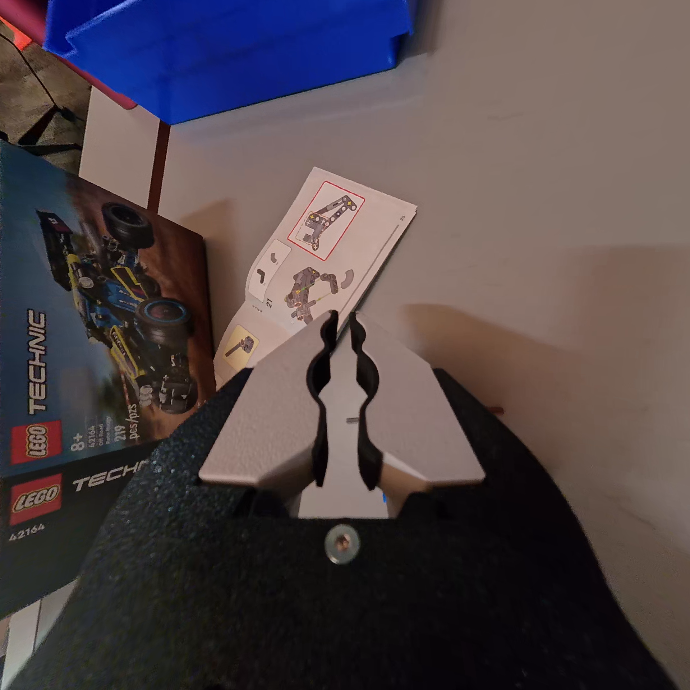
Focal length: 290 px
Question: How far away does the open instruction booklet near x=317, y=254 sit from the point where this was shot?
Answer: 23.9 cm, roughly.

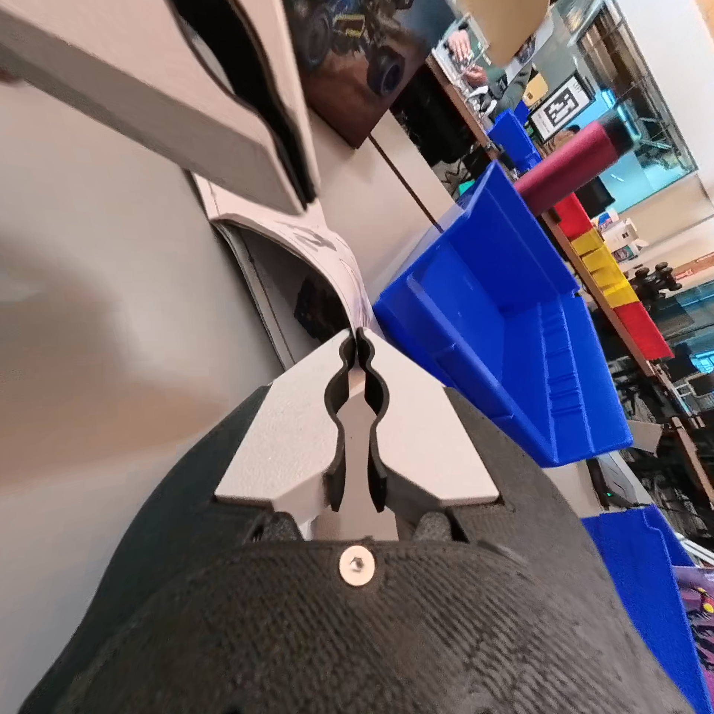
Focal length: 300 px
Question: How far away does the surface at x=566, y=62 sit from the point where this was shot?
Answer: 490.1 cm, roughly.

